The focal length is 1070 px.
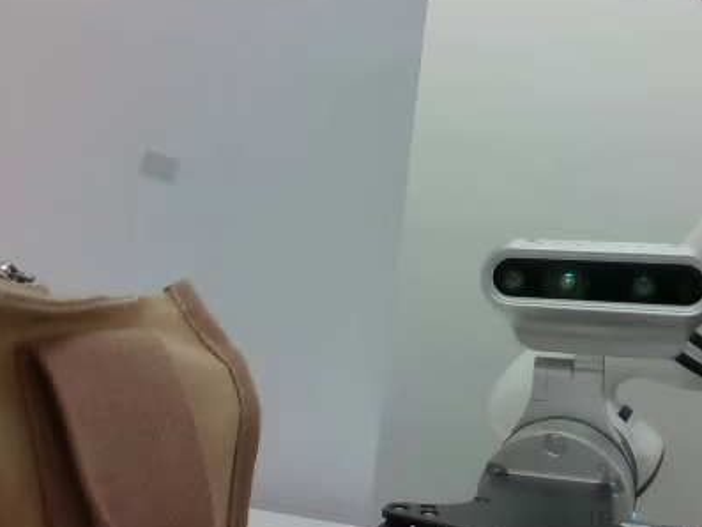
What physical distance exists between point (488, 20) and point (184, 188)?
1.255 m

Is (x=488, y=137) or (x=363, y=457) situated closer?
(x=363, y=457)

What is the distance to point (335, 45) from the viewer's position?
0.903 metres

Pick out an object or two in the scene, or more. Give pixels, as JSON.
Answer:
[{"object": "slider", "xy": [13, 273]}]

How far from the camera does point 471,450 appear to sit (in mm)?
2127

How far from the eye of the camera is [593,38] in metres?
2.041

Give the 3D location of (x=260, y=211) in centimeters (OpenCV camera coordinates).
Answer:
(-7.7, -4.5, 92.0)

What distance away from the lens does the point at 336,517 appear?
932 millimetres

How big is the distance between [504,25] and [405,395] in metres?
0.739

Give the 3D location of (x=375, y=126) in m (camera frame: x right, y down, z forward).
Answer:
(0.021, -0.115, 0.902)

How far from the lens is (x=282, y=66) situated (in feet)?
2.985

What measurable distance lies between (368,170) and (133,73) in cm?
22.2

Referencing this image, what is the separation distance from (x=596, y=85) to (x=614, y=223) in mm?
262

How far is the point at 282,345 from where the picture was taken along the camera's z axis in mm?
925

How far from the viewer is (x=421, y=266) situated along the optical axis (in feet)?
6.971

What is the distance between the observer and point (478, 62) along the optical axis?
2.060m

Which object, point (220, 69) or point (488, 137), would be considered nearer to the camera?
point (220, 69)

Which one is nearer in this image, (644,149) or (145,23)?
(145,23)
